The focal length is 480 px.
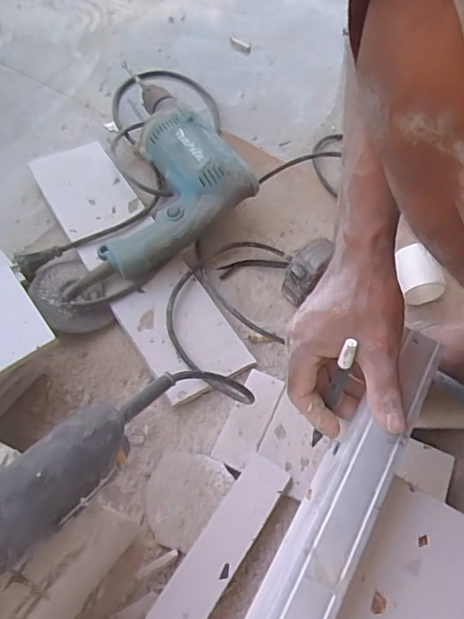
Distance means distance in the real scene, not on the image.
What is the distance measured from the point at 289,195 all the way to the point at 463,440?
0.36 m

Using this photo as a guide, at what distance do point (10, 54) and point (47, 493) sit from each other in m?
0.75

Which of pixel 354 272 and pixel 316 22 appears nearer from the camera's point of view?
pixel 354 272

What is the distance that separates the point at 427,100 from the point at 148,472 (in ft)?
1.24

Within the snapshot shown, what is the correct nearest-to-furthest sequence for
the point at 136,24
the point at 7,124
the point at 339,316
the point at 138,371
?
the point at 339,316, the point at 138,371, the point at 7,124, the point at 136,24

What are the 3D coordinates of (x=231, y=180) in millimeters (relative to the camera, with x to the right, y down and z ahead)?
(0, -147, 548)

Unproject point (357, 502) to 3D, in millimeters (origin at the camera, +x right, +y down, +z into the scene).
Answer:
(81, 124, 310)

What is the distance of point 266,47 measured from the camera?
819mm

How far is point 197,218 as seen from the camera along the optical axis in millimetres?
536

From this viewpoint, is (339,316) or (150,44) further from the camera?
(150,44)

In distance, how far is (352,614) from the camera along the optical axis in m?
0.31

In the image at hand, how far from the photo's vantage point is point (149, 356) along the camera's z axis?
0.50 metres

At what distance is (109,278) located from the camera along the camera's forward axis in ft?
1.74

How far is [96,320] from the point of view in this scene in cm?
51.9

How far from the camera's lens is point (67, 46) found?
78.7 centimetres

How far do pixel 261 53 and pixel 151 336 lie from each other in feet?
1.87

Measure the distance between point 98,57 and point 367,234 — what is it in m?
0.65

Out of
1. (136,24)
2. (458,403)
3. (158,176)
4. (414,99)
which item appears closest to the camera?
(414,99)

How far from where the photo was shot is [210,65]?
799mm

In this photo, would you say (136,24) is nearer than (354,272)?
No

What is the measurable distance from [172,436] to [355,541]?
21.6 cm

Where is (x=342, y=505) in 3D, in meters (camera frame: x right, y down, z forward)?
(0.071, 0.125, 0.308)

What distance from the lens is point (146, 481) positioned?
1.447 feet
